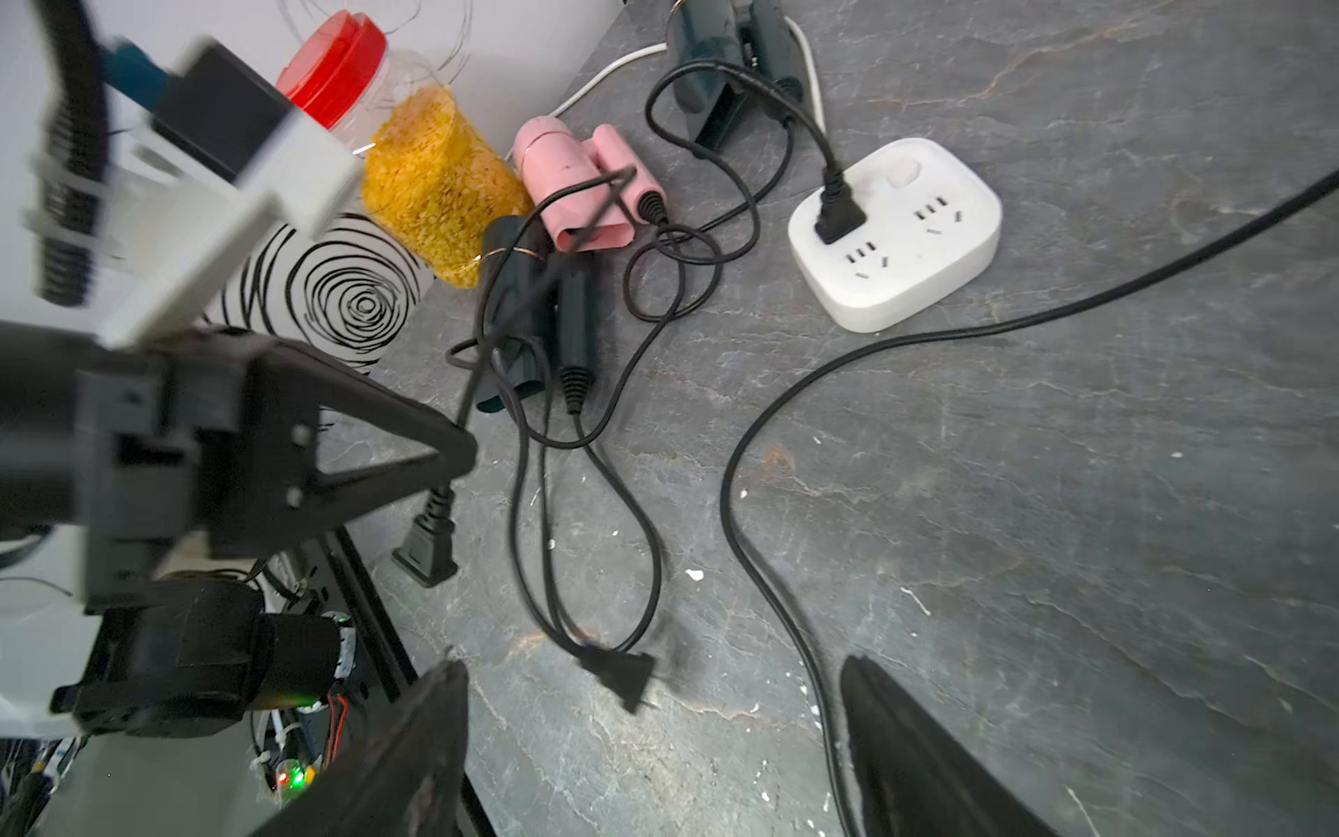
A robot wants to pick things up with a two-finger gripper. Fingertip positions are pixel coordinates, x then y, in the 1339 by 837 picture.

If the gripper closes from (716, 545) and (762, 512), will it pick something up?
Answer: No

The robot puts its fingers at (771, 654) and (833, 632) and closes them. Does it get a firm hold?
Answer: Yes

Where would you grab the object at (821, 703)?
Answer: [[769, 638], [818, 614]]

